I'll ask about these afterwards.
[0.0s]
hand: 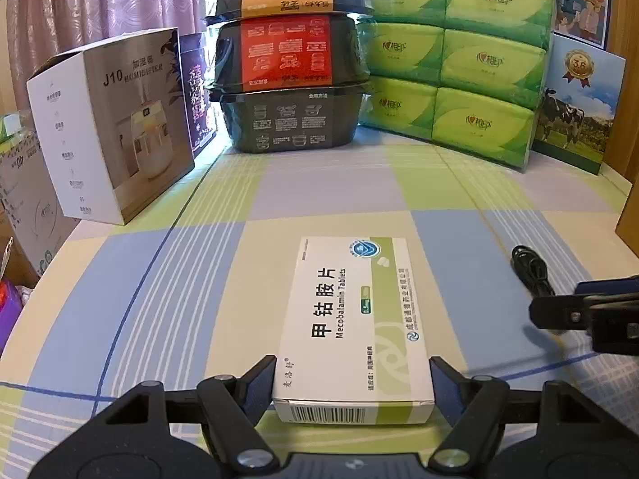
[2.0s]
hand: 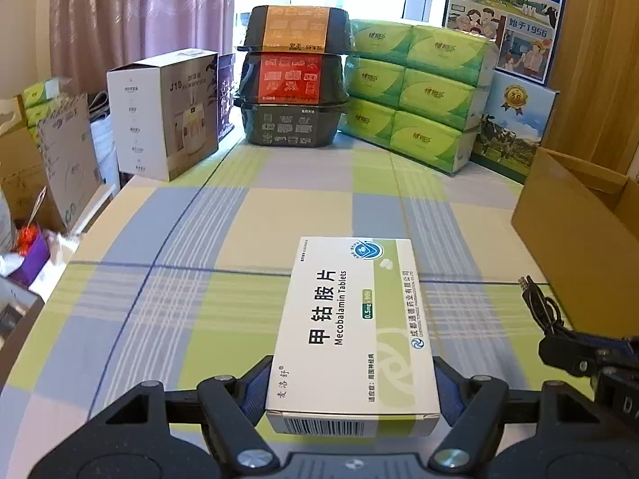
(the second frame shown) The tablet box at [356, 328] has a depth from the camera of 15.3 centimetres.
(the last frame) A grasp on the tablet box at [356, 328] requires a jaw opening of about 6.8 centimetres.
